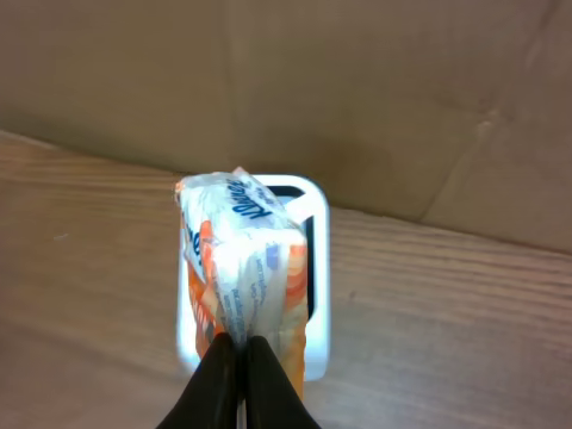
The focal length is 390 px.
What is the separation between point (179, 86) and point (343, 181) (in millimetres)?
141

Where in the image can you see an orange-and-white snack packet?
(243, 262)

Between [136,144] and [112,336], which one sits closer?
[112,336]

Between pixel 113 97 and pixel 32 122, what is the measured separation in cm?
13.4

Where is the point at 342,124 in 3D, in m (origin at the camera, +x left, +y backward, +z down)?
(-0.035, -0.252, -0.058)

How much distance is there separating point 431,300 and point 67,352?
0.275 m

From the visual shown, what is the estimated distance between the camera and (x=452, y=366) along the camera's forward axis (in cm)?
27.3

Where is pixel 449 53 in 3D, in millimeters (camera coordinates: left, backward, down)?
(-78, -192, -77)

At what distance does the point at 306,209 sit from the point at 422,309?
126 millimetres

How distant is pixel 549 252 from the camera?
31.1 cm

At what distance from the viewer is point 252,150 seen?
304 millimetres

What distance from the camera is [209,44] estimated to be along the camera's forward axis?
22.5cm

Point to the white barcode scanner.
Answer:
[319,280]

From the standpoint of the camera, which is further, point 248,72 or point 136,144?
point 136,144

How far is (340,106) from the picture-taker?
24.1cm

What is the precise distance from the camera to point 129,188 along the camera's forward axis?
34.5cm

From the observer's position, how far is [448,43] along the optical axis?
0.188 meters

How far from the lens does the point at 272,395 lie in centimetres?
6.4

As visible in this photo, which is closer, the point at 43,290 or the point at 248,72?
the point at 248,72
